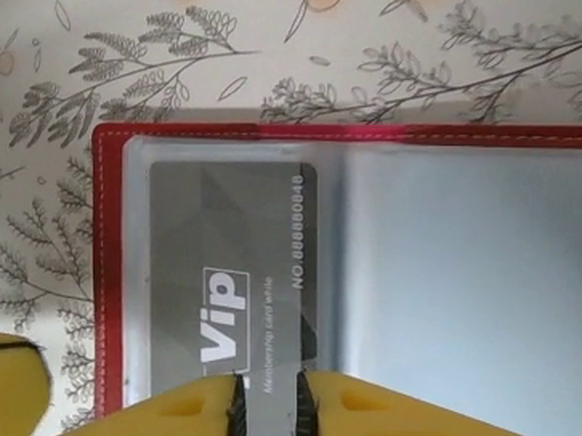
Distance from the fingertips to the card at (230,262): 3 in.
